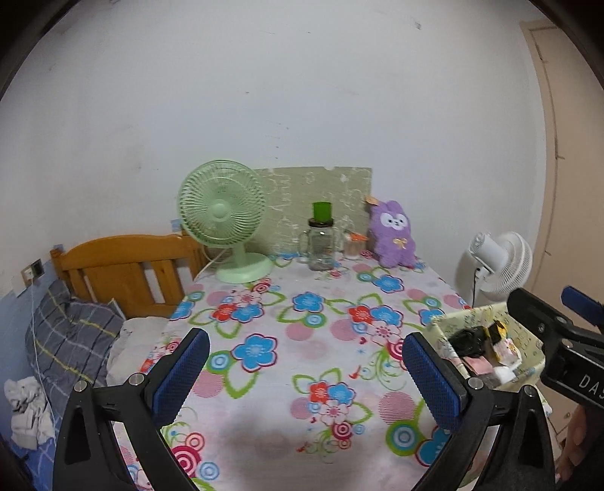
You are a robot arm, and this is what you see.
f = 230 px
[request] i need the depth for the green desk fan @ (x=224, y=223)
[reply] Approx. 19.7 in.
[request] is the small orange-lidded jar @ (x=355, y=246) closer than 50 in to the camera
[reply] Yep.
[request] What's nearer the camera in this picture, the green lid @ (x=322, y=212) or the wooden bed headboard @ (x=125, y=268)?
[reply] The green lid.
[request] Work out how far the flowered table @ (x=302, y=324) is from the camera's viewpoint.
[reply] Approx. 17.9 in.
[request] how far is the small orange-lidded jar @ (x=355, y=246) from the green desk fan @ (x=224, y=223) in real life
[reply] Approx. 15.6 in.
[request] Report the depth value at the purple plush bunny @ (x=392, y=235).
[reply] Approx. 25.7 in.
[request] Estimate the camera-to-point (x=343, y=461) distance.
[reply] Approx. 8.0 in.
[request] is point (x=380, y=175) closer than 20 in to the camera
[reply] Nope.
